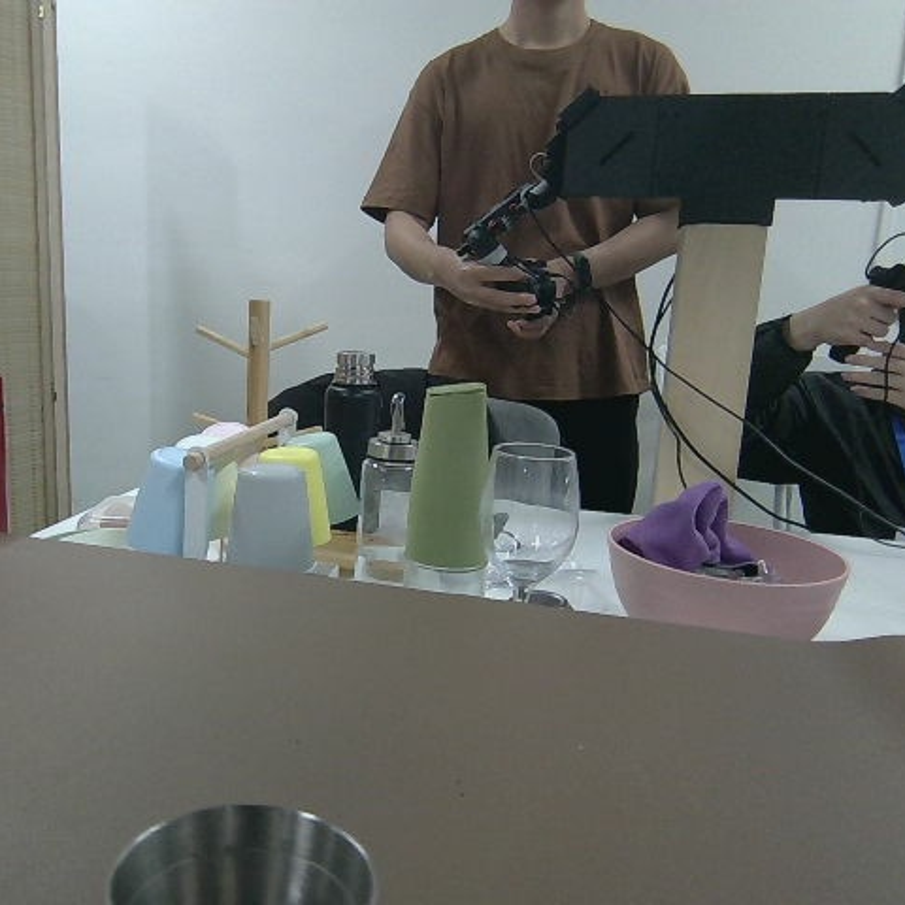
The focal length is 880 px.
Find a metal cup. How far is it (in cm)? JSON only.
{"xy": [234, 853], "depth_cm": 17.8}
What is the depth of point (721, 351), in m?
1.086
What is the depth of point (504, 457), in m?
0.648
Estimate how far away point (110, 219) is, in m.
2.613
